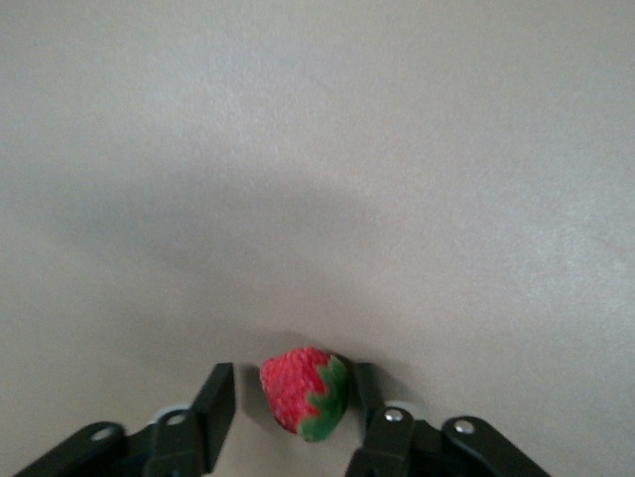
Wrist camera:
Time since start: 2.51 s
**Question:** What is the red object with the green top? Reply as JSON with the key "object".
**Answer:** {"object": "strawberry"}

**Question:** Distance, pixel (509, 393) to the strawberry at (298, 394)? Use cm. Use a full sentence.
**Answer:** The strawberry at (298, 394) lies at a distance from pixel (509, 393) of about 7.9cm.

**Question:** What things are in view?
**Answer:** A strawberry, two black gripper fingers and a plain pale surface are in view.

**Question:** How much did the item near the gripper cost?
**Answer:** I can't tell its price from the photo.

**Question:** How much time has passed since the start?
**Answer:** 2.51 s

